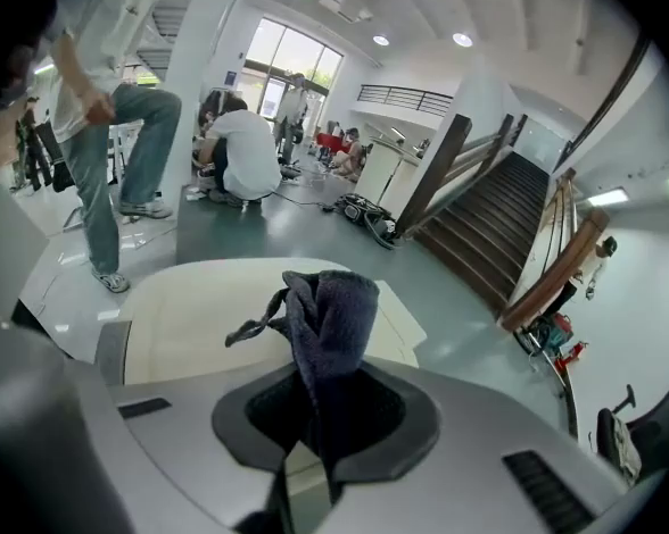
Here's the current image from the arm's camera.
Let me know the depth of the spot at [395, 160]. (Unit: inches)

Close to 59.6 in.

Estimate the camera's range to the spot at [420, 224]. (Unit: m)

Maybe 1.754 m.

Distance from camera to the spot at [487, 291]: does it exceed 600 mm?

Yes.

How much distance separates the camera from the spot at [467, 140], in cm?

138.6 cm, roughly.

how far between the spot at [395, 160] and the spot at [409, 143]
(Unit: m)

Close to 6.642 m.

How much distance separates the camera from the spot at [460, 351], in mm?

Roughly 785 mm from the viewpoint.

